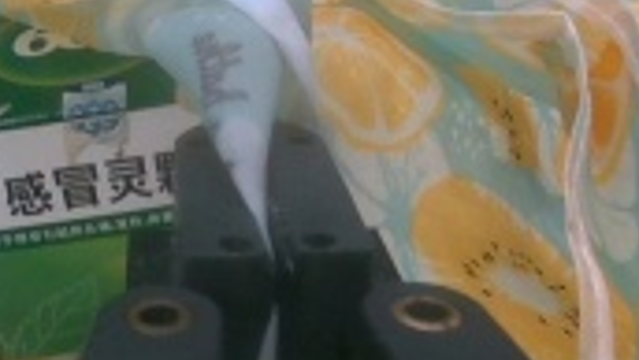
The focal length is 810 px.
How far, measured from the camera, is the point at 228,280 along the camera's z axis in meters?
0.082

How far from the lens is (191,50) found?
0.382ft

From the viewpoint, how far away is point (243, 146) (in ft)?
0.334

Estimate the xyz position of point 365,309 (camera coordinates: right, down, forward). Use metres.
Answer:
(0.004, 0.011, 0.074)

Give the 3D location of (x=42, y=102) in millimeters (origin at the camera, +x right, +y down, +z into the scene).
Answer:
(-62, -18, 174)

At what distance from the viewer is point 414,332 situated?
0.236ft

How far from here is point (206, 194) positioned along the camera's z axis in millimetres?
94

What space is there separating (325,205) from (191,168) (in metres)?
0.020

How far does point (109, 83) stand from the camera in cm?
17.9

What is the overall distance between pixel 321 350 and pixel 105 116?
108mm

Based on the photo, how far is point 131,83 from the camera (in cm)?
18.0

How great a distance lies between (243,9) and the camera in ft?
0.381

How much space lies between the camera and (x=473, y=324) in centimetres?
7.4

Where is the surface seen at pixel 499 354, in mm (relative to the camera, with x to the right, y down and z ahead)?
(14, 14, 70)
